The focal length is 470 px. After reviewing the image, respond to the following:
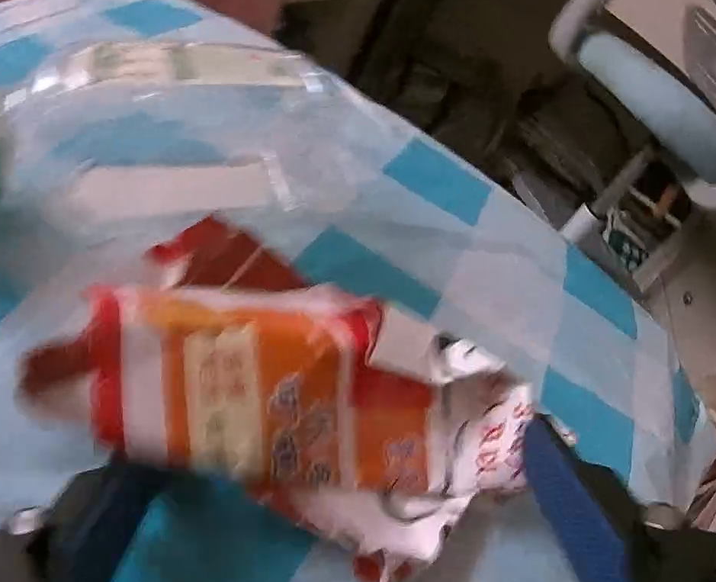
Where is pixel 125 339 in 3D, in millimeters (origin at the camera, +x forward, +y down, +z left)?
(94, 10, 51)

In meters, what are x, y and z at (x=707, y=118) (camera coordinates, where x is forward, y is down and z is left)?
(0.408, -0.201, -0.410)

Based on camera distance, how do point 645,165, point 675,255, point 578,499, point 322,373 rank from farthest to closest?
point 675,255, point 645,165, point 322,373, point 578,499

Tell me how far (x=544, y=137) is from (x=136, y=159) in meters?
1.156

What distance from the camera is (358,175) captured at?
22.7 cm

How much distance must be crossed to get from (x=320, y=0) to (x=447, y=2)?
601 mm

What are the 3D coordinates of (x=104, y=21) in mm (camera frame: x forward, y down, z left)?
(235, -176, 163)

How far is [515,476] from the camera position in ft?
0.395

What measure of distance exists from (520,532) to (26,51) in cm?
32.9

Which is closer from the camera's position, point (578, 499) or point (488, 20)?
point (578, 499)

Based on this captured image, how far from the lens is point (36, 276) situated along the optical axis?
125 millimetres

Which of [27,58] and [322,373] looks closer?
[322,373]

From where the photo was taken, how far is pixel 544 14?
1080mm

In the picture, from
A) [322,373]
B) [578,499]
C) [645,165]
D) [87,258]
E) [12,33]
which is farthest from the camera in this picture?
[645,165]

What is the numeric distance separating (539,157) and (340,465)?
117.9 centimetres

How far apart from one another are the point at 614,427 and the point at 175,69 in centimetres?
22.6

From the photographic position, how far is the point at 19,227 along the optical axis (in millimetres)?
132

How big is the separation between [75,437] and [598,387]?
0.690ft

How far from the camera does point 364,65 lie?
1.085 metres

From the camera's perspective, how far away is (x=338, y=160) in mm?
228

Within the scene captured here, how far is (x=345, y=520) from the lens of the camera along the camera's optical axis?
0.110m

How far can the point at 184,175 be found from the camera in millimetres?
179
